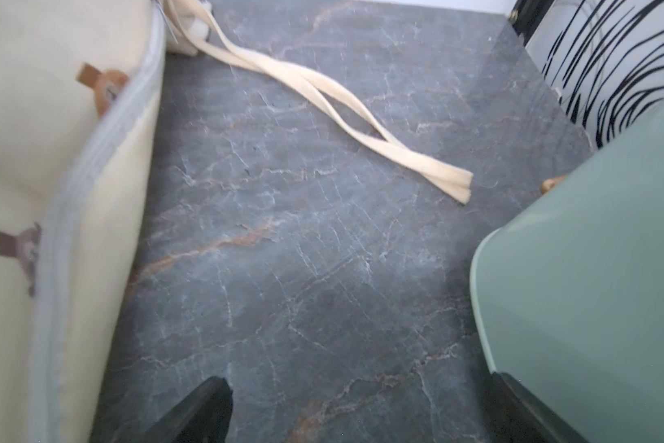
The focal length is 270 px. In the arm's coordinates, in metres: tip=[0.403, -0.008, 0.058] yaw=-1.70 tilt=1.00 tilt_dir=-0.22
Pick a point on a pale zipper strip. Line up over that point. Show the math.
Pale zipper strip: at (81, 192)
Going straight down, the gripper lands at: (348, 394)
Offset right in the image ≈ -0.124 m
Offset up in the image ≈ 0.068 m
Image right, in the arm's axes = (cos(yaw), sin(yaw)) = (cos(-1.70), sin(-1.70)) = (-0.129, -0.992)
Image up, in the arm's axes = (-sin(yaw), cos(yaw)) = (0.992, -0.129)
Move = offset right × image right + offset up × image up = -0.124 × (-0.129, -0.992) + 0.068 × (0.992, -0.129) = (0.083, 0.114) m
New position = tip + move = (0.403, -0.008) + (0.083, 0.114) = (0.486, 0.106) m
Length of the move = √(0.083² + 0.114²) = 0.141 m
Lined up before the move (within 0.02 m)? 0.141 ≥ 0.02, so no
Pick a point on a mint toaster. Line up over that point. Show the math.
Mint toaster: at (630, 285)
Going straight down, the gripper lands at: (348, 394)
Offset right in the image ≈ 0.072 m
Offset up in the image ≈ 0.023 m
Image right, in the arm's axes = (cos(yaw), sin(yaw)) = (cos(-1.70), sin(-1.70)) = (-0.129, -0.992)
Image up, in the arm's axes = (-sin(yaw), cos(yaw)) = (0.992, -0.129)
Move = offset right × image right + offset up × image up = 0.072 × (-0.129, -0.992) + 0.023 × (0.992, -0.129) = (0.014, -0.074) m
New position = tip + move = (0.403, -0.008) + (0.014, -0.074) = (0.417, -0.082) m
Length of the move = √(0.014² + (-0.074)²) = 0.075 m
Lined up before the move (within 0.02 m)? 0.075 ≥ 0.02, so no
